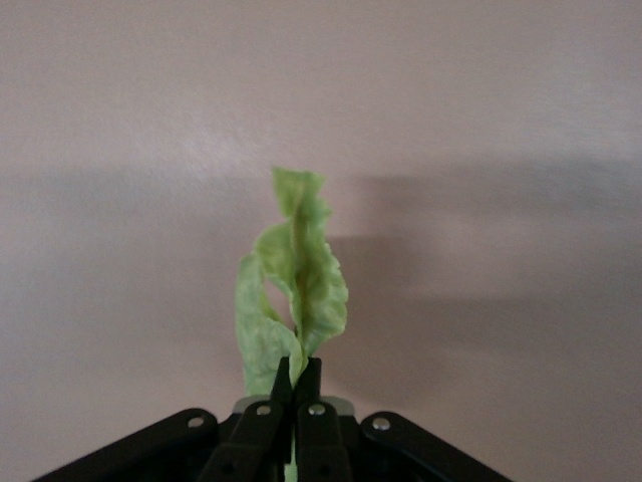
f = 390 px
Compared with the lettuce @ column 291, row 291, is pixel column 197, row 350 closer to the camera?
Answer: No.
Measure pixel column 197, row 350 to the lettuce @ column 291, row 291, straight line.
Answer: ~15 cm
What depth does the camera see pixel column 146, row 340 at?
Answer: Around 26 cm.
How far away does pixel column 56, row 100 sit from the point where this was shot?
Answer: 24 cm from the camera.
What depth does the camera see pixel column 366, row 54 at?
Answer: 22 cm or so.
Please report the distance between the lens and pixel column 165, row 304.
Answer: It's 26 cm away.
